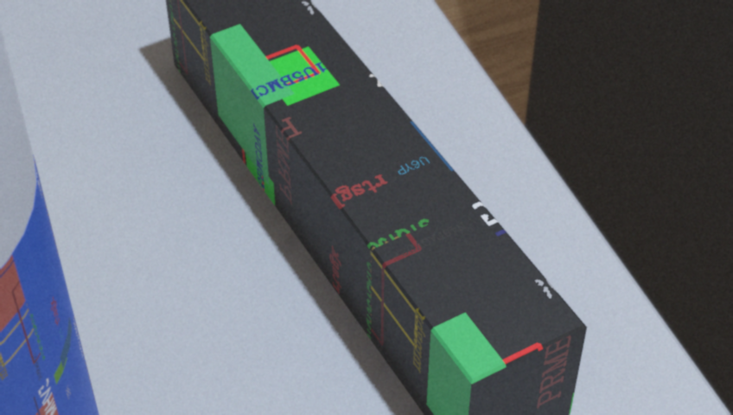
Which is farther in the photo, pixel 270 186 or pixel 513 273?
pixel 270 186

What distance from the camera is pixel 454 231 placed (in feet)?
1.33

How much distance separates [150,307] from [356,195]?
0.256ft

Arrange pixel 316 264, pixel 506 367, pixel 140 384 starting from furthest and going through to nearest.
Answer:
pixel 316 264, pixel 140 384, pixel 506 367

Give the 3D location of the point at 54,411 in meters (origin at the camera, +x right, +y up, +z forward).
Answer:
(-0.065, -0.043, 0.297)

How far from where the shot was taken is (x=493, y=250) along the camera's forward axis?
1.311 feet

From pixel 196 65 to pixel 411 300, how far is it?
0.468ft

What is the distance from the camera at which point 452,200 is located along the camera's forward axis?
1.353 feet

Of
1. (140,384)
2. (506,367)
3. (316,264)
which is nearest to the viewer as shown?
(506,367)

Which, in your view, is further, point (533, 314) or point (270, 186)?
point (270, 186)

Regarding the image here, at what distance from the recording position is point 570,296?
0.44 metres

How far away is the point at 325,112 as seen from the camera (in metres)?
0.44

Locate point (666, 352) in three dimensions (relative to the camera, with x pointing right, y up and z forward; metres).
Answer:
(0.091, -0.044, 0.430)

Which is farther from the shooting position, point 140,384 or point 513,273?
point 140,384

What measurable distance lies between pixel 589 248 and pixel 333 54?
0.10 metres

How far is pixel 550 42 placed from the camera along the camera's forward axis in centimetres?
131.3

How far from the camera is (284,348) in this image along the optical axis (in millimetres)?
431

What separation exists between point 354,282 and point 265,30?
9.3 cm

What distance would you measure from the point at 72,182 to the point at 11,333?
0.21 metres

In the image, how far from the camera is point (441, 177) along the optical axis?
0.42 metres

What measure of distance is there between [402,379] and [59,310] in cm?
15.1

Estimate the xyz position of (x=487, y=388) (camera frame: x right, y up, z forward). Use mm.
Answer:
(32, -48, 377)

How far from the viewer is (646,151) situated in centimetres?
120.1
